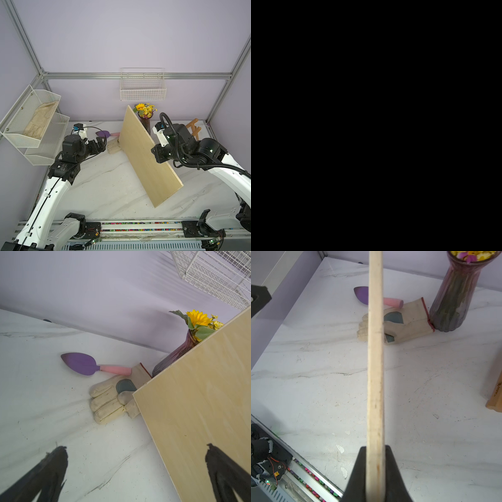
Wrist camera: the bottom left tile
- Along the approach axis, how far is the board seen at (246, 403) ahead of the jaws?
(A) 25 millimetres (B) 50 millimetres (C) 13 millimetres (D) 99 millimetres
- (D)
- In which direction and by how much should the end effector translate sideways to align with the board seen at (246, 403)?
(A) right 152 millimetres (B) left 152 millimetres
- (A)
